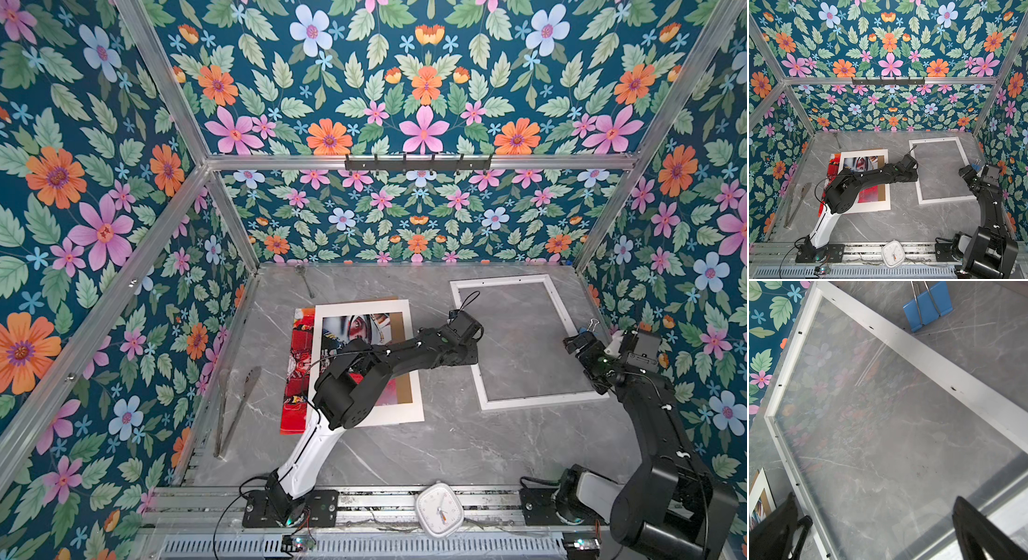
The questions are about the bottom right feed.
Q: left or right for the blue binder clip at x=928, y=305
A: right
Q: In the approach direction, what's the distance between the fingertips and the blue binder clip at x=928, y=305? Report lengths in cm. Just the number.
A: 15.8
